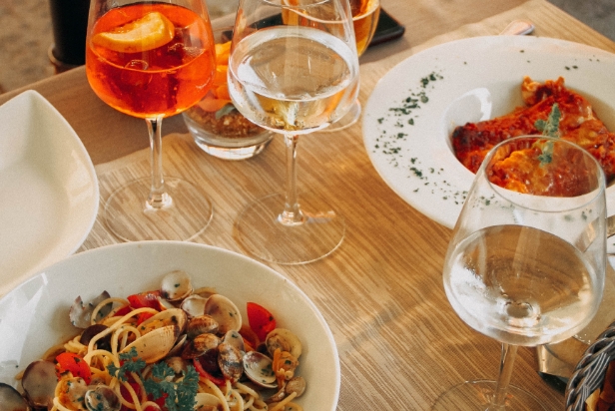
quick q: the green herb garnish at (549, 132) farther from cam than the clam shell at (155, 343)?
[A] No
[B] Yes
B
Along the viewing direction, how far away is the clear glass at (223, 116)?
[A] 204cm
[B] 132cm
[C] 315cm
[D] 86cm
D
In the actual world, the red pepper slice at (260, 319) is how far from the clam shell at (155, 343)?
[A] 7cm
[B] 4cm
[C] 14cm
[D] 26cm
A
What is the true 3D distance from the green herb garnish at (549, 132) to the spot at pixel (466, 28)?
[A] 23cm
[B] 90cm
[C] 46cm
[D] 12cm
A
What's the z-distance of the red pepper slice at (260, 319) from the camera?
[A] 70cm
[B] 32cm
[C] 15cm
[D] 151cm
A
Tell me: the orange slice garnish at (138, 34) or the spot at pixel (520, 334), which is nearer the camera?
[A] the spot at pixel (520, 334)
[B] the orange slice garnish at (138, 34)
A
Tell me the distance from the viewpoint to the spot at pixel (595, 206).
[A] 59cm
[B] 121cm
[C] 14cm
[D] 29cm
A
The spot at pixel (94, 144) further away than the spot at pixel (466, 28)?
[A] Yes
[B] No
B
